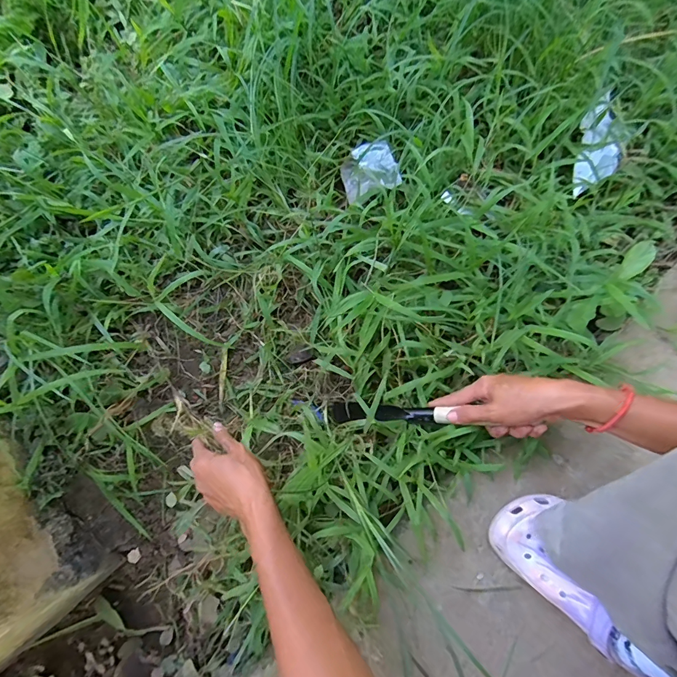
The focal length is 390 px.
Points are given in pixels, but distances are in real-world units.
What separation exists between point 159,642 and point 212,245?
615 millimetres

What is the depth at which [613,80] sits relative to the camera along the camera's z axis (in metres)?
0.58

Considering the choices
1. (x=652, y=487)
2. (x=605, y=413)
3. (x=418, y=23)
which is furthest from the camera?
(x=418, y=23)

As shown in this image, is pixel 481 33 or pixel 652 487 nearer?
pixel 652 487

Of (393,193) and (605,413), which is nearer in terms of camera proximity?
(605,413)

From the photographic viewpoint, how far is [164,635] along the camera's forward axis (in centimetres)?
58.4

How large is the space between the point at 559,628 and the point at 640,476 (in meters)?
0.34

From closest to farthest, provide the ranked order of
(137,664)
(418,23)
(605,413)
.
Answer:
(605,413) < (137,664) < (418,23)

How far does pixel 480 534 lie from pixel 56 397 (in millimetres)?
619

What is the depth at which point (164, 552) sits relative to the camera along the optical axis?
60.2 cm

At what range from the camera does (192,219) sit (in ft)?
2.09

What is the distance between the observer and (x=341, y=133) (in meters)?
0.65

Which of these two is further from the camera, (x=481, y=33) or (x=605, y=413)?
(x=481, y=33)

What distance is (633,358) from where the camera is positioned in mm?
532

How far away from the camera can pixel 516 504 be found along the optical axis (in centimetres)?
47.3

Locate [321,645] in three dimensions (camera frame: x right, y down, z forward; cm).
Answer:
(-1.4, 24.8, 31.4)

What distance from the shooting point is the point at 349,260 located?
0.55m

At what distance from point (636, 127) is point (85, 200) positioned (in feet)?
2.82

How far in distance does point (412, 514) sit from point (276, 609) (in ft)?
0.73

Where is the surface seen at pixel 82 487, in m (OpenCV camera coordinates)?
(-0.379, 0.220, 0.574)

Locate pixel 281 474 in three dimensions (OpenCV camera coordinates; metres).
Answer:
(-0.085, 0.203, 0.580)

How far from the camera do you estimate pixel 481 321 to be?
50.6 centimetres

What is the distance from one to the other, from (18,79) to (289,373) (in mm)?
673
